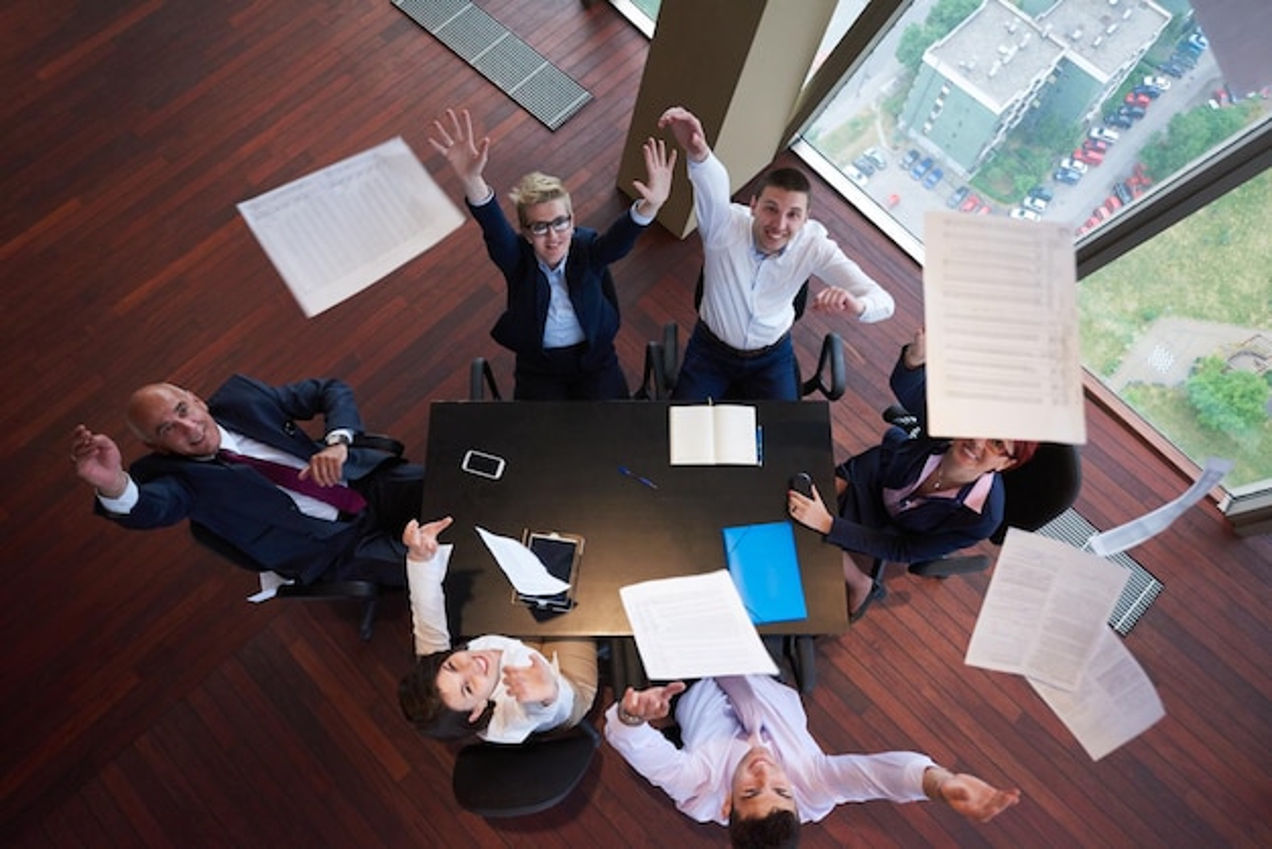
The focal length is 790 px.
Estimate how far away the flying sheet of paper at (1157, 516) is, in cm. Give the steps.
Opposite edges: (1095, 554), (1231, 465)
True span parallel to the image plane ≈ 37.0 cm
Span in the image = √((1231 - 1095)² + (554 - 465)²) = 163 px
Distance from the camera = focal length · true span / span in the image = 790 · 37.0 / 163 = 179.3 cm
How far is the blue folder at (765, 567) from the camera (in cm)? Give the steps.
Opposite edges: (756, 524), (772, 624)
True span parallel to the image plane ≈ 27.4 cm
Span in the image = √((772 - 756)² + (624 - 524)²) = 101 px
Distance from the camera = focal length · true span / span in the image = 790 · 27.4 / 101 = 214.3 cm
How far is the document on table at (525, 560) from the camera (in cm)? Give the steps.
Opposite edges: (476, 528), (554, 596)
True span parallel to the image plane ≈ 25.8 cm
Span in the image = √((554 - 476)² + (596 - 528)²) = 103 px
Distance from the camera = focal length · true span / span in the image = 790 · 25.8 / 103 = 197.9 cm
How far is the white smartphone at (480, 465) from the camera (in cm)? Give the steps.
Opposite edges: (462, 459), (504, 470)
True span parallel to the image plane ≈ 12.6 cm
Span in the image = √((504 - 462)² + (470 - 459)²) = 43 px
Distance from the camera = focal length · true span / span in the image = 790 · 12.6 / 43 = 231.5 cm
